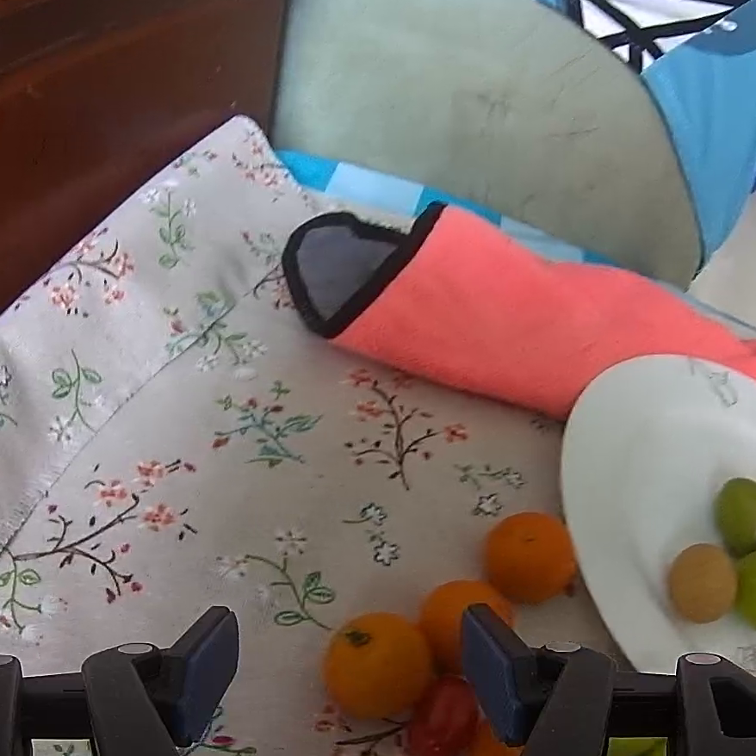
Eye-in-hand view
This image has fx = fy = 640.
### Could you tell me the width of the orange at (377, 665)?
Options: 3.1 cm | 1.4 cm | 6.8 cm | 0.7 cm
3.1 cm

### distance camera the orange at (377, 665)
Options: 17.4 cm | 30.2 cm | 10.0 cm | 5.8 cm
17.4 cm

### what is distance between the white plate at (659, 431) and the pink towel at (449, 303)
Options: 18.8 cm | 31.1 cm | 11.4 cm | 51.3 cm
11.4 cm

